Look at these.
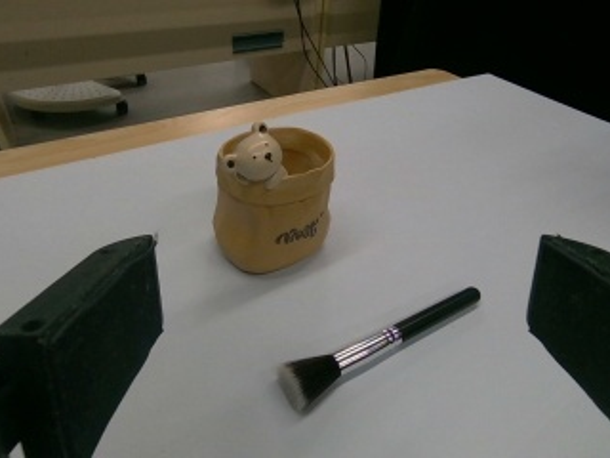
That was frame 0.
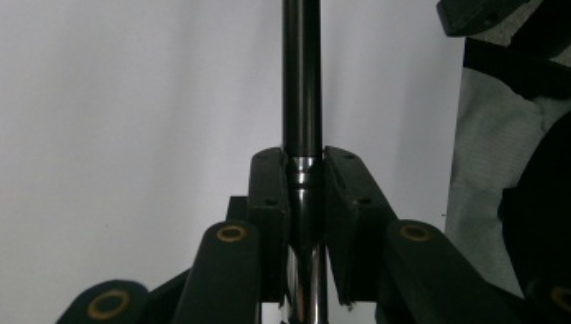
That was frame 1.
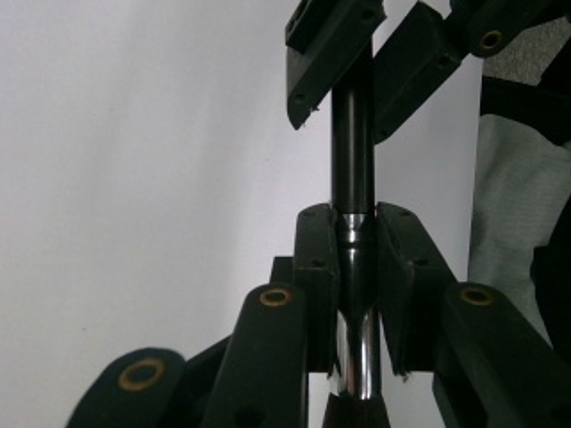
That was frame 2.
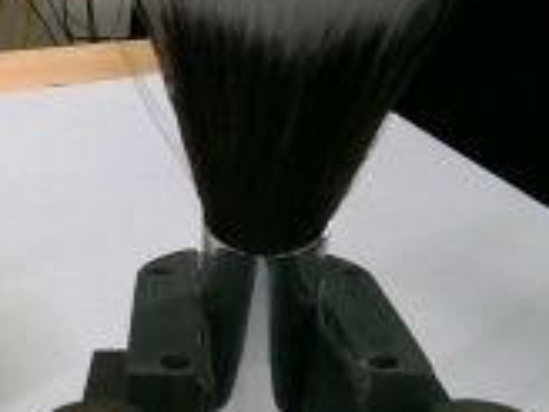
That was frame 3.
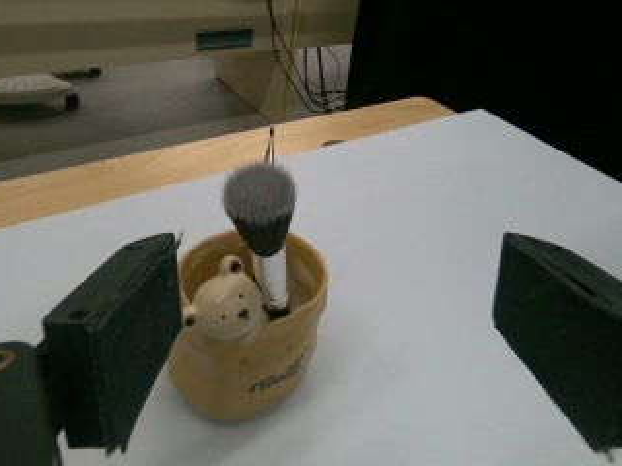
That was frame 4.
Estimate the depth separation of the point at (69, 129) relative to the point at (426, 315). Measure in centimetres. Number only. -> 124.0
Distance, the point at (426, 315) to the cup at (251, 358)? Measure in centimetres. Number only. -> 16.0
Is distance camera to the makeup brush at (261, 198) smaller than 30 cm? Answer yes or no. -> yes
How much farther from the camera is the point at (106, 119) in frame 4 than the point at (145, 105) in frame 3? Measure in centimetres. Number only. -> 111.3
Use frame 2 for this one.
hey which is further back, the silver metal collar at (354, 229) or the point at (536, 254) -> point at (536, 254)
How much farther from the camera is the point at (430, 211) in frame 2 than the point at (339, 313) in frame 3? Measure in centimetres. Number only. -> 10.8
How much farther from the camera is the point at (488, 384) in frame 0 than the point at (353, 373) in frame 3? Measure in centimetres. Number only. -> 15.8
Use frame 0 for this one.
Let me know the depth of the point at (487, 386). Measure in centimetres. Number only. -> 23.6
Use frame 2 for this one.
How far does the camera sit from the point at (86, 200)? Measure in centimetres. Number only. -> 20.1
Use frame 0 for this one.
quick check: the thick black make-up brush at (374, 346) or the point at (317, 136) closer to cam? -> thick black make-up brush at (374, 346)
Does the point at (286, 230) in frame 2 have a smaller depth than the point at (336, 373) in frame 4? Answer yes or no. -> yes
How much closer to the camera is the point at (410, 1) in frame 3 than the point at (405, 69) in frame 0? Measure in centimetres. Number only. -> 145.5
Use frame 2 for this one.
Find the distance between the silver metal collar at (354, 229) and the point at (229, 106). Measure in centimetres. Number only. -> 14.5
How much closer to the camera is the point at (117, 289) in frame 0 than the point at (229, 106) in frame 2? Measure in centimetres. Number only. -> 13.5
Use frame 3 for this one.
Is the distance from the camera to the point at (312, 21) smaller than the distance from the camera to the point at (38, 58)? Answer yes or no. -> yes
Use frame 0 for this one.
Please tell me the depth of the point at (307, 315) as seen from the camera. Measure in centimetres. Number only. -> 26.8
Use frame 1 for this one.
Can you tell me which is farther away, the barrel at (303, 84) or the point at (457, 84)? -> point at (457, 84)
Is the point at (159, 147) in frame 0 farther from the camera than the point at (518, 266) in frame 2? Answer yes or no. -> yes
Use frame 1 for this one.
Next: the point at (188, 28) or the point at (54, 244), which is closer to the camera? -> point at (54, 244)
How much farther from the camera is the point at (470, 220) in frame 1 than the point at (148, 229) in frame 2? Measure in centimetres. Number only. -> 15.6
